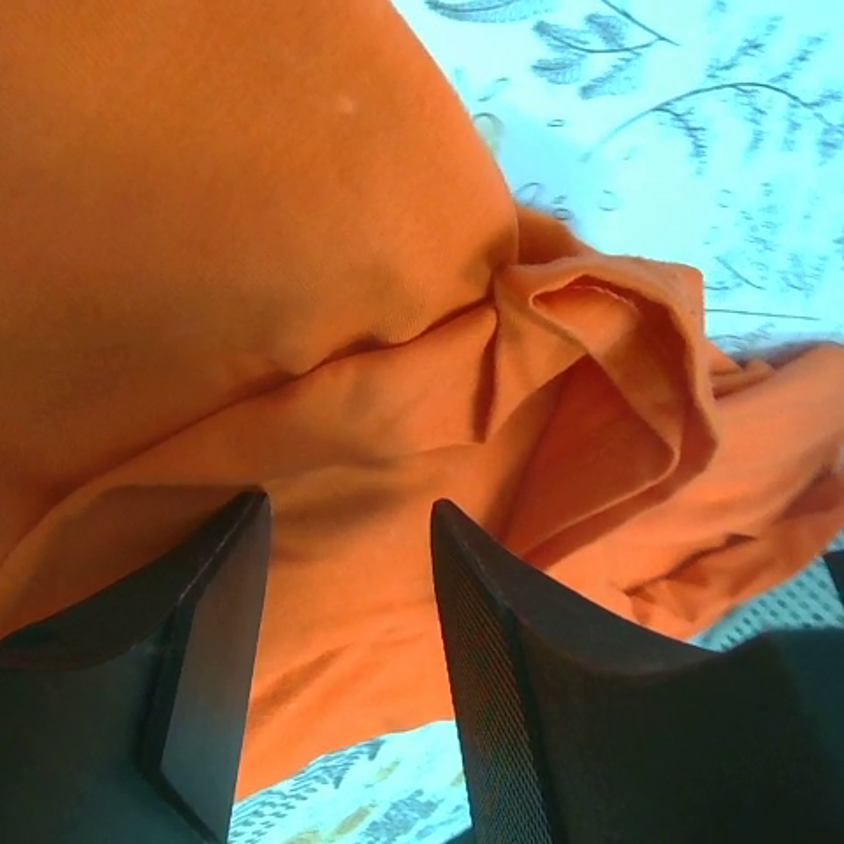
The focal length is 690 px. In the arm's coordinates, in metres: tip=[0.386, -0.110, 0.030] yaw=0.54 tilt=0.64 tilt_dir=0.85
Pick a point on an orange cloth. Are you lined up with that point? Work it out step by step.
Orange cloth: at (146, 259)
Spot straight below the gripper: (334, 502)
Gap right in the image ≈ -0.028 m
Gap up in the image ≈ 0.064 m
Image right, in the arm's axes = (cos(yaw), sin(yaw)) = (cos(0.54), sin(0.54)) = (0.858, 0.514)
Image up, in the arm's axes = (-sin(yaw), cos(yaw)) = (-0.514, 0.858)
Move = gap right · image right + gap up · image up = -0.028 · (0.858, 0.514) + 0.064 · (-0.514, 0.858) = (-0.057, 0.041) m
Target = tip + move = (0.386, -0.110) + (-0.057, 0.041) = (0.329, -0.069) m
Length of the move = √((-0.057)² + 0.041²) = 0.070 m
Lined up (within 0.02 m)? 0.070 ≥ 0.02, so no
